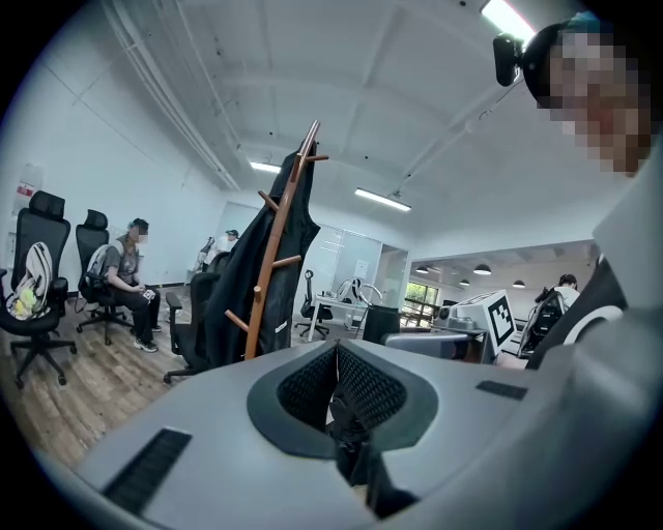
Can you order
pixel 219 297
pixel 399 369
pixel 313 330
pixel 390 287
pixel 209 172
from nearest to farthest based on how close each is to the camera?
pixel 399 369 < pixel 219 297 < pixel 313 330 < pixel 209 172 < pixel 390 287

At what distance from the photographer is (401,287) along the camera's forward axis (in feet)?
14.23

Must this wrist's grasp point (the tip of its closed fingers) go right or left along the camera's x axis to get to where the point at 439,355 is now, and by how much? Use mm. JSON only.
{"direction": "right", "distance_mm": 103}

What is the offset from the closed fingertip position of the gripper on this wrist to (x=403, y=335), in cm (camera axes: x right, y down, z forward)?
(6.4, 2.1, 3.6)

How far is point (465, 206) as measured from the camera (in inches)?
118.46

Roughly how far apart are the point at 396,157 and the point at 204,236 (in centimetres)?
503.8

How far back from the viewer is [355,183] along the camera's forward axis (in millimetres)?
3860

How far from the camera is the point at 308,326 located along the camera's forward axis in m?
2.77

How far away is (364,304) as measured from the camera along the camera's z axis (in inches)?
107.69

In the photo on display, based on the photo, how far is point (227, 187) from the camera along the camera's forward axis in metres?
3.70

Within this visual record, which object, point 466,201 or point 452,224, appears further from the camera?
point 452,224

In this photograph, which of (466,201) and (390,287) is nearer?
(466,201)

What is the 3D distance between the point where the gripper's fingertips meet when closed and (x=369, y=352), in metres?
0.03

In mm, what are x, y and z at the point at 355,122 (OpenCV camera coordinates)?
(411, -2614, 2276)

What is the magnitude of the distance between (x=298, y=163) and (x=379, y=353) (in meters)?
0.50

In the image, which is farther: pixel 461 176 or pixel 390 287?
pixel 390 287

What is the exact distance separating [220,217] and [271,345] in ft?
15.23

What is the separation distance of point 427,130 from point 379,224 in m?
2.69

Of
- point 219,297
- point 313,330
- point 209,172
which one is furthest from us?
point 209,172

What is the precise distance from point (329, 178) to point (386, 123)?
2.04 meters

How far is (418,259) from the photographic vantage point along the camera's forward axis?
430.8 cm

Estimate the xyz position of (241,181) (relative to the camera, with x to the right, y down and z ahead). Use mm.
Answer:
(-2541, -2309, 3689)

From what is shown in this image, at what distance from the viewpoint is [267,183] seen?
3.86 metres

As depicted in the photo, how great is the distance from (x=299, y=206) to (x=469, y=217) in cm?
411.3

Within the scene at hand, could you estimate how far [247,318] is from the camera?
18.70 inches

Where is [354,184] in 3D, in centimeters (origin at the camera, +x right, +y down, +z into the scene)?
(57.2, -214.5, 390.8)

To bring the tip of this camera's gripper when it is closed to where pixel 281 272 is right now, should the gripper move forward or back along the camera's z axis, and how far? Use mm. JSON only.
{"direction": "forward", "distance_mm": 380}
